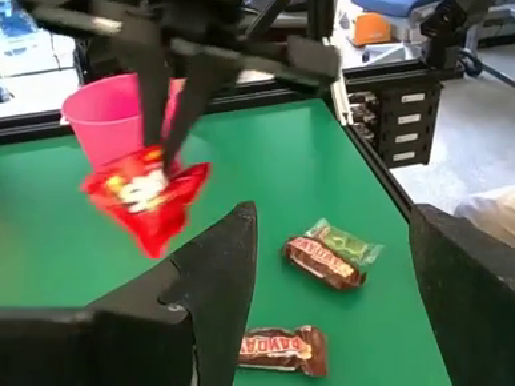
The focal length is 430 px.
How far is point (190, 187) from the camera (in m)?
0.25
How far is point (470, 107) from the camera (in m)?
2.46
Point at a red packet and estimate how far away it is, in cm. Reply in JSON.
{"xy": [145, 198], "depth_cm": 22.8}
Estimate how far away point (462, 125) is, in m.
2.29
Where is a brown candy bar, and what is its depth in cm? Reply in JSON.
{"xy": [308, 252], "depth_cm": 42.8}
